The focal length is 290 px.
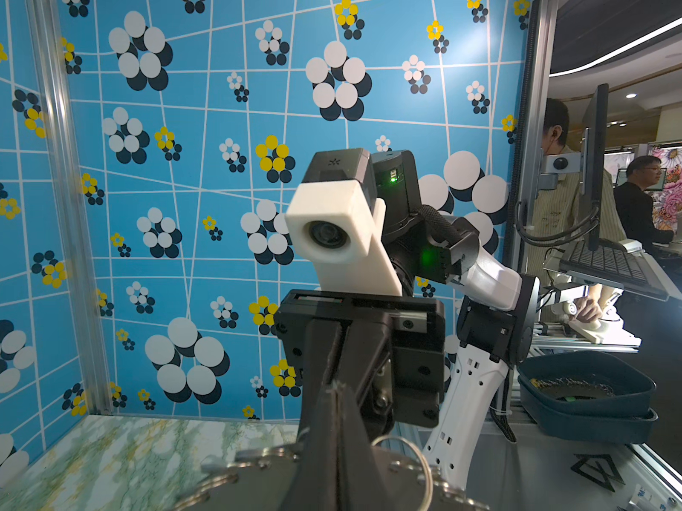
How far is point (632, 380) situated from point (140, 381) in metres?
1.209

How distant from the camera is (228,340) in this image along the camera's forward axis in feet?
2.401

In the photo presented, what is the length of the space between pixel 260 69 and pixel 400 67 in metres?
0.295

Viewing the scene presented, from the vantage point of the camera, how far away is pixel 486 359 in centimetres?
43.2

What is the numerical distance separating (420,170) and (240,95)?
0.421 m

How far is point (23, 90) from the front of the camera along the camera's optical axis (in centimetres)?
53.0

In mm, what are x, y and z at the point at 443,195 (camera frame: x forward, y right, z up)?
(642, 230, 129)

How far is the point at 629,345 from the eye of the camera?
40.21 inches

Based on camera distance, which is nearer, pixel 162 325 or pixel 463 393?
pixel 463 393

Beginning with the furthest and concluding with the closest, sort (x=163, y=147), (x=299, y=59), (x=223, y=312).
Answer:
(x=223, y=312) → (x=163, y=147) → (x=299, y=59)

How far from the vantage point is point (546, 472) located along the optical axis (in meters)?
0.609

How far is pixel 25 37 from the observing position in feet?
1.723

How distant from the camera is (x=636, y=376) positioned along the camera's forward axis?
69.4 centimetres

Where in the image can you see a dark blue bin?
[585, 398]

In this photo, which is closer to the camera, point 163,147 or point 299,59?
point 299,59

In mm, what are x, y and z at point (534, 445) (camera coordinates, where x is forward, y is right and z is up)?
(667, 426, -392)

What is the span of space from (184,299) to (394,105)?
0.653 m

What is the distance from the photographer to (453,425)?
0.423 meters
